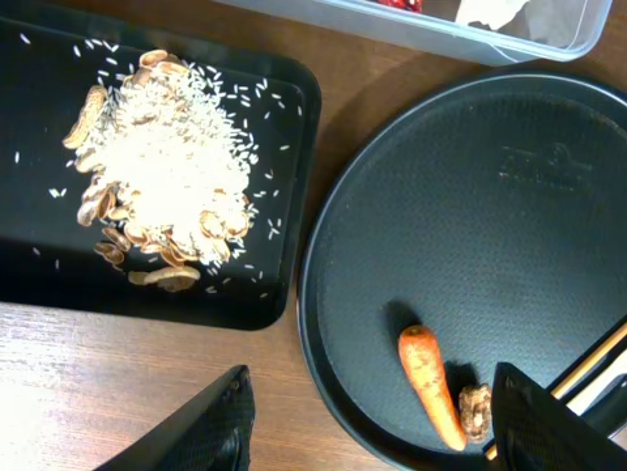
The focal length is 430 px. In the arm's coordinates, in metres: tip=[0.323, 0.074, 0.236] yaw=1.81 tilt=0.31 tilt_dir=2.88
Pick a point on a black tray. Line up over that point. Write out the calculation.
Black tray: at (25, 80)
Spot straight below the gripper: (328, 224)
Gap right in the picture: about -0.200 m
Gap up in the picture: about 0.099 m
Picture right, in the arm's axes = (cos(yaw), sin(yaw)) = (cos(1.81), sin(1.81)) = (-0.237, 0.972)
Picture up, in the arm's axes = (-sin(yaw), cos(yaw)) = (-0.972, -0.237)
Move = gap right * picture right + gap up * picture up = -0.200 * (-0.237, 0.972) + 0.099 * (-0.972, -0.237) = (-0.049, -0.218) m
Goal = tip + move = (0.323, 0.074) + (-0.049, -0.218) = (0.274, -0.144) m
Distance to move = sqrt((-0.049)^2 + (-0.218)^2) = 0.223 m
Already lined up (within 0.02 m)? 0.223 >= 0.02, so no
